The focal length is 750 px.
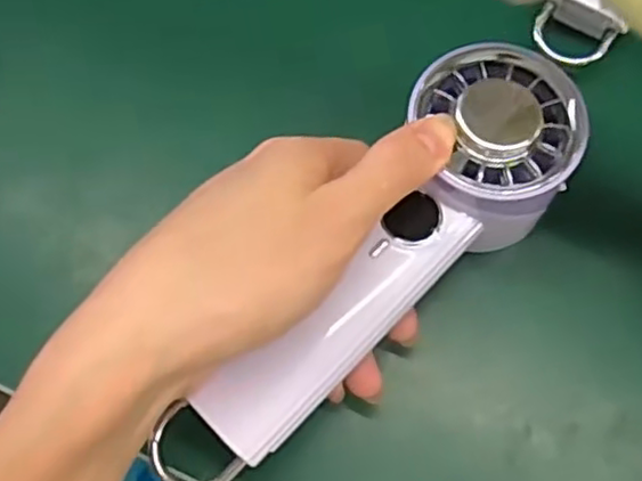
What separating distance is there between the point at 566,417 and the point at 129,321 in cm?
18.7

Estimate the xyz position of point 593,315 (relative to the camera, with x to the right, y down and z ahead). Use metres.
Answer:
(0.112, 0.030, 0.318)

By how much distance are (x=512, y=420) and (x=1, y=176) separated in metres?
0.537

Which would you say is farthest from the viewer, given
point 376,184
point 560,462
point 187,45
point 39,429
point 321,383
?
point 187,45

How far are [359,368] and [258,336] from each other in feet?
0.224

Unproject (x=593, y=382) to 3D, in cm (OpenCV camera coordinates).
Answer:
(10.9, 5.6, 31.2)

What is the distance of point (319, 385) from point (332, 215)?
69 millimetres

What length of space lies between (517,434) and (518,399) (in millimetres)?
14

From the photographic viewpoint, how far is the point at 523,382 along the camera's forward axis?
0.317 meters

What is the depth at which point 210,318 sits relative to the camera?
214 millimetres

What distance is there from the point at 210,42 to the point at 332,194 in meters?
0.630

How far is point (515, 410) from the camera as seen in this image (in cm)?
31.5

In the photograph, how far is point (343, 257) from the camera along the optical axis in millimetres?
232

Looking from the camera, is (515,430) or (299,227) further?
(515,430)

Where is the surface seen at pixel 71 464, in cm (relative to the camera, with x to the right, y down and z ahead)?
(-6.8, 6.1, 21.2)

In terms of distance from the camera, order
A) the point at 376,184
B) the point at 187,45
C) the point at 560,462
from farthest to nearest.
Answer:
1. the point at 187,45
2. the point at 560,462
3. the point at 376,184

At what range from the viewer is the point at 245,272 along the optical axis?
21.8 centimetres

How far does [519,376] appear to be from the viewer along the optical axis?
0.317 m

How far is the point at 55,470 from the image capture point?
0.682 feet

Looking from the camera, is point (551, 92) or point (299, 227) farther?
point (551, 92)

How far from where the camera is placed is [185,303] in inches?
8.38

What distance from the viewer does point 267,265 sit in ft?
0.721

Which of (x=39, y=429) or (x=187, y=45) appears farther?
(x=187, y=45)
